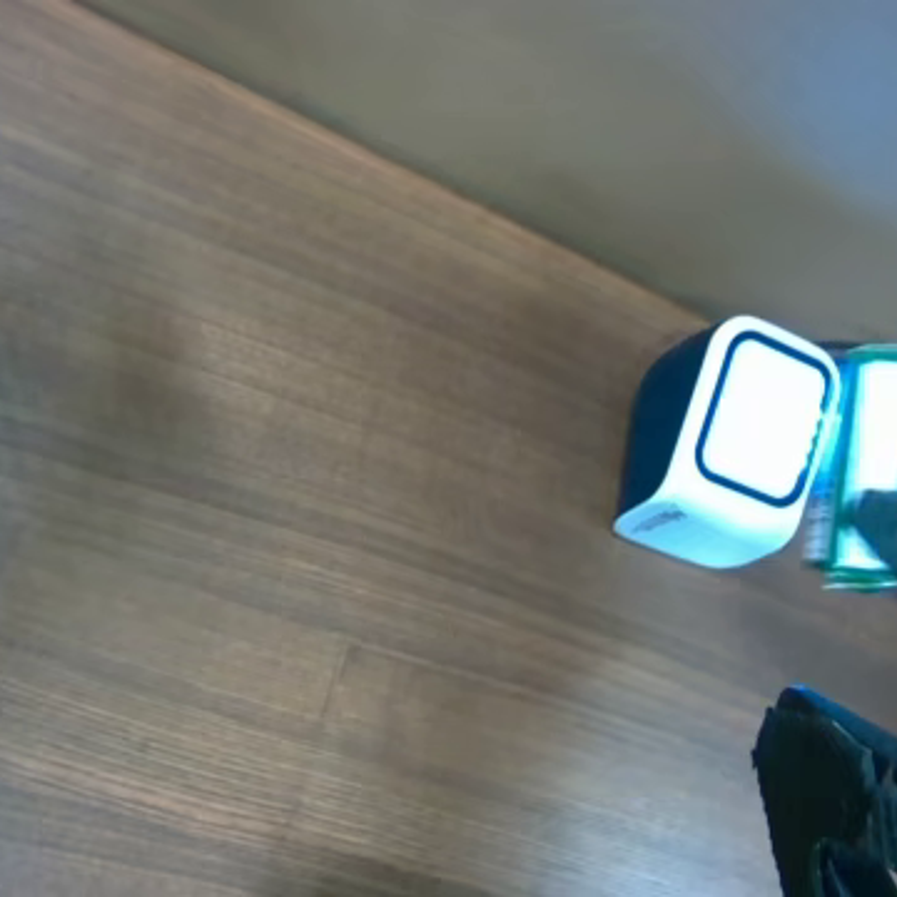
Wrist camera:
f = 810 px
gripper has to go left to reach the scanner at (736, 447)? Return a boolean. False
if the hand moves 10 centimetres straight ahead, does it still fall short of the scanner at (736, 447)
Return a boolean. True
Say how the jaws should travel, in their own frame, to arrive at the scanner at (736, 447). 19.8 centimetres right, 11.4 centimetres down and 31.3 centimetres forward
